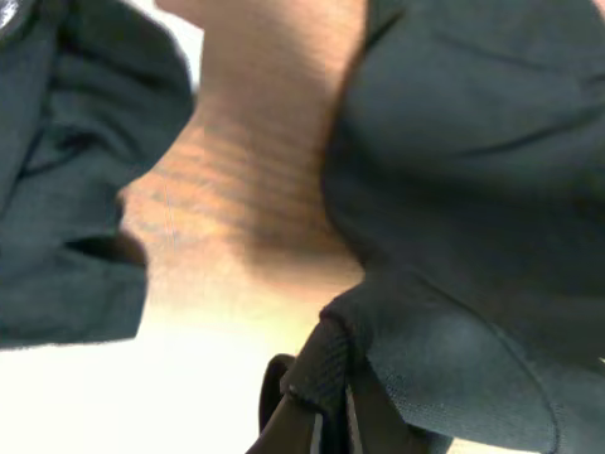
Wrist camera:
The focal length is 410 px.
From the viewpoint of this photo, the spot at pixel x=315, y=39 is 0.271 m away.
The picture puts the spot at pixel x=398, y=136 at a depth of 0.298 m.
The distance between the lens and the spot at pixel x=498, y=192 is 0.331 m.
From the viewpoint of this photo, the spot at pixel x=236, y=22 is 0.252 m away.
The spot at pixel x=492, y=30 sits 0.322 m from the camera.
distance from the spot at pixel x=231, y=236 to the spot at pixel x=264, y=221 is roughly 0.023 m
